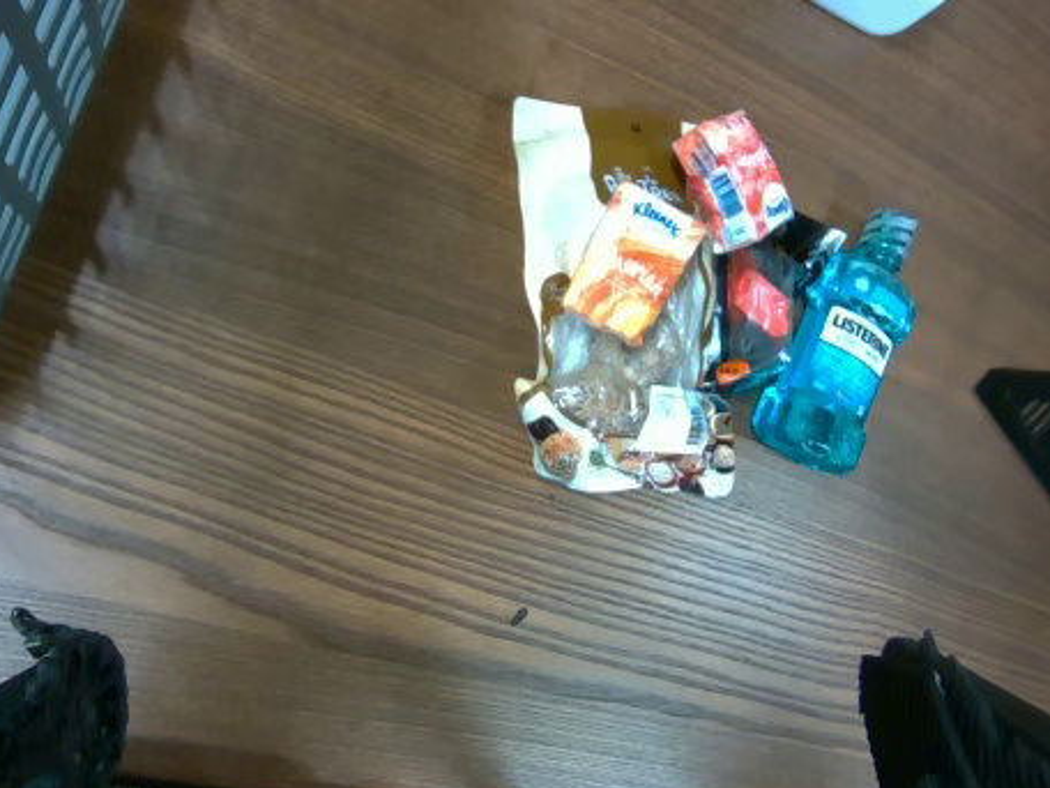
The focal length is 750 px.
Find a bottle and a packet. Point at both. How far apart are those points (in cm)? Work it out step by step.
Bottle: pixel (811, 413), depth ~ 46.5 cm
Packet: pixel (627, 427), depth ~ 43.0 cm
Gap in the image plane ~ 12.1 cm
Depth gap = 46.5 - 43.0 = 3.5 cm
Total distance = sqrt(gap in the image plane**2 + depth gap**2) = sqrt(12.1**2 + 3.5**2) = 12.6 cm
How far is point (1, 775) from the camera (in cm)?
7.3
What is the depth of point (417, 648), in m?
0.42
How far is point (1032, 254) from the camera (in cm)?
56.8
